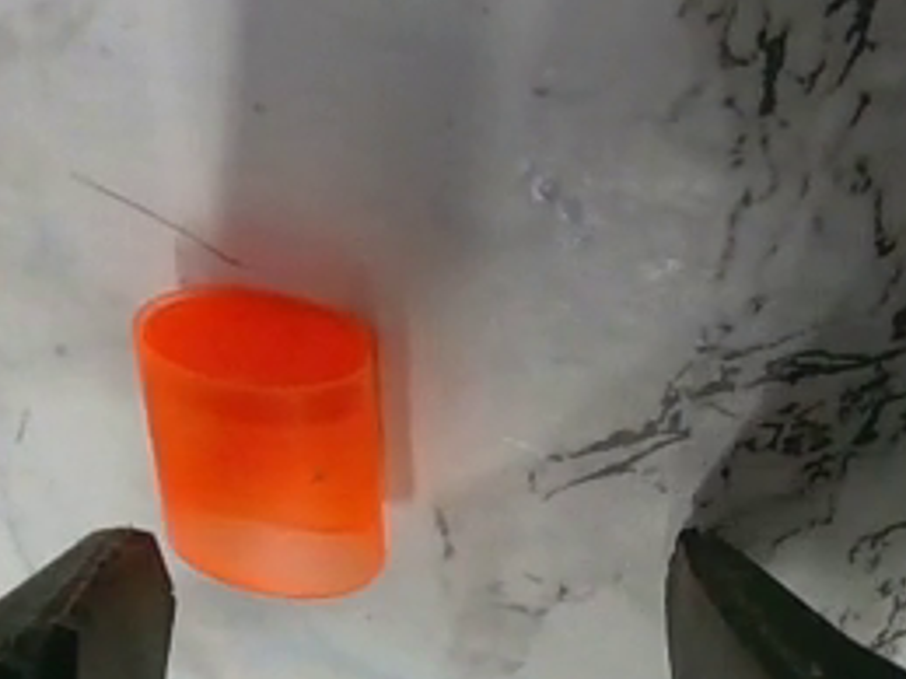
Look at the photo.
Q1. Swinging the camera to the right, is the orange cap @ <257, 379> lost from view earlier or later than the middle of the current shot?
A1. earlier

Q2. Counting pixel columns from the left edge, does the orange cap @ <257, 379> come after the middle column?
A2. no

